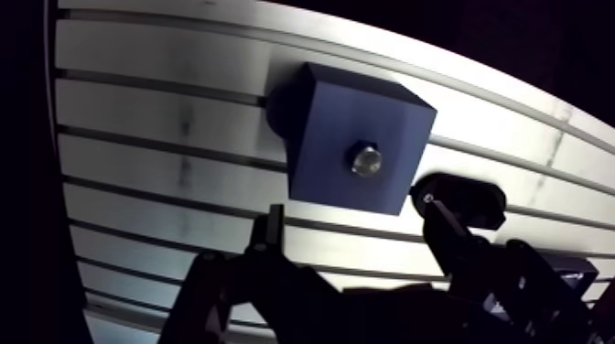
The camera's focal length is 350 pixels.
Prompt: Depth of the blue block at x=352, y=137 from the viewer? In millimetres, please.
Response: Approximately 199 mm

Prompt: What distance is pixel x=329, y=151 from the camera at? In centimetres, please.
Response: Approximately 20.2 cm

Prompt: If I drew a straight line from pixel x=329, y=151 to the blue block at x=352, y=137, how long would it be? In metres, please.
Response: Approximately 0.016 m

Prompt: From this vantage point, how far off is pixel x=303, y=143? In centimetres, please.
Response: Approximately 19.9 cm

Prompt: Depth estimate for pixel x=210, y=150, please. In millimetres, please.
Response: Approximately 278 mm

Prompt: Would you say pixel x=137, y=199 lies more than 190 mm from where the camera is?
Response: Yes

